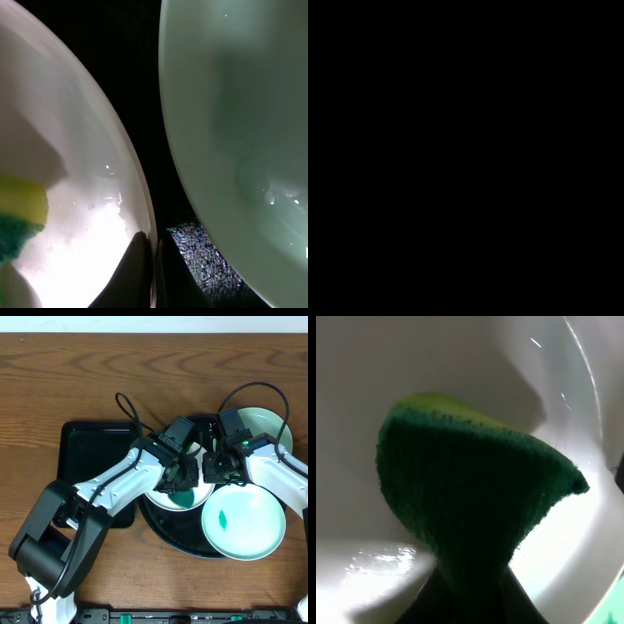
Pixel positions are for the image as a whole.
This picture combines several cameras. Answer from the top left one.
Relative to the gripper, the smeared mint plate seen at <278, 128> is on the right.
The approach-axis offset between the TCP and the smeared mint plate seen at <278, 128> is 0.8 centimeters.
